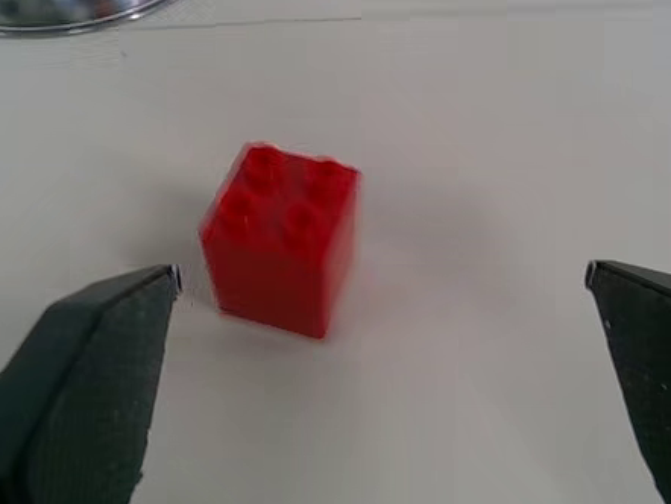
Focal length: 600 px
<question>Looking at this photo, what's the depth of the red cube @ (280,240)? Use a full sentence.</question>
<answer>The camera sees the red cube @ (280,240) at a depth of 5.8 inches.</answer>
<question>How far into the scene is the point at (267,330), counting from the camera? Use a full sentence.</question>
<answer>The distance between the lens and the point at (267,330) is 6.7 inches.</answer>
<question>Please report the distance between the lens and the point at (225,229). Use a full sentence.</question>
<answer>The point at (225,229) lies at roughly 5.8 inches from the camera.</answer>
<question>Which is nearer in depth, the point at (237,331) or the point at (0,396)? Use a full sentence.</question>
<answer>For the point at (237,331) versus the point at (0,396), closer to the camera is the point at (0,396).</answer>
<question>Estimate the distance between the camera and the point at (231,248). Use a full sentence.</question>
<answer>Seen from the camera, the point at (231,248) lies at a depth of 5.9 inches.</answer>
